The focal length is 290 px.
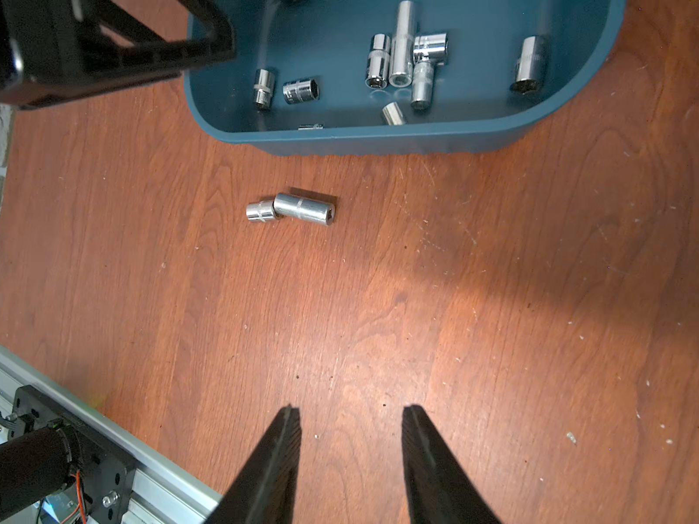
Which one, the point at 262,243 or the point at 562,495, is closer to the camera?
the point at 562,495

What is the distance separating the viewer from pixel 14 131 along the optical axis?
40.1 centimetres

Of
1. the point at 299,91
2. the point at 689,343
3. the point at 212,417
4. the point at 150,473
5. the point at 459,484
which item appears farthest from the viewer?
the point at 150,473

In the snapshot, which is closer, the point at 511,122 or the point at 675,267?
the point at 511,122

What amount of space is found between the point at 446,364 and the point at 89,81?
0.232 m

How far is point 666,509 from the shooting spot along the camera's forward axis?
16.2 cm

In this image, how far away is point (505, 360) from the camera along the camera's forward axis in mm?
190

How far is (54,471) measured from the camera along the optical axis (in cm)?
30.4

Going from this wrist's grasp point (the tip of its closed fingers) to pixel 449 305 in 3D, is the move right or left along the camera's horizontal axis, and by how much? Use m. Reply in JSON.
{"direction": "right", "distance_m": 0.067}

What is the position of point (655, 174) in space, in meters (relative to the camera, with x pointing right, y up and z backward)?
(0.177, 0.047, -0.164)

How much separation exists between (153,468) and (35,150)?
1.287 ft

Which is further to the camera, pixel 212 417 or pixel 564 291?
pixel 212 417

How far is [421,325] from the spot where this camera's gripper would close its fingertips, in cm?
12.4

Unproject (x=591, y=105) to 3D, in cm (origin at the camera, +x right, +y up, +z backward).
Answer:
(14.9, 9.0, -17.5)

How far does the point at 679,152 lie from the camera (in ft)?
0.527

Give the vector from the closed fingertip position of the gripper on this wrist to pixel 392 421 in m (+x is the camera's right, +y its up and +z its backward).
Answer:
(0.028, -0.059, -0.120)

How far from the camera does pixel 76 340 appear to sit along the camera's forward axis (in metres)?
0.341

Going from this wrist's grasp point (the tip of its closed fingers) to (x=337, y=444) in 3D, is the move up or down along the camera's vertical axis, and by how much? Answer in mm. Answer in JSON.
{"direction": "down", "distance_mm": 82}

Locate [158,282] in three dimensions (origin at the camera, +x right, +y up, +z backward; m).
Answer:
(-0.190, -0.019, -0.298)

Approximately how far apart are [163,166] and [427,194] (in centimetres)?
26.5

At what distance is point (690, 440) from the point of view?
159 millimetres

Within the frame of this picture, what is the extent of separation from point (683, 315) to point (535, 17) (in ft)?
0.620

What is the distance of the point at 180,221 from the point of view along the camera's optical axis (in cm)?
29.1

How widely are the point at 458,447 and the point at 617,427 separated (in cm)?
9.3

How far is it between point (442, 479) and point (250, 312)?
0.223 meters

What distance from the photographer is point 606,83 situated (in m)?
0.173

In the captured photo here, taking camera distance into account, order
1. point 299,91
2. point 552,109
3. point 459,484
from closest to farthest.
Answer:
1. point 459,484
2. point 552,109
3. point 299,91
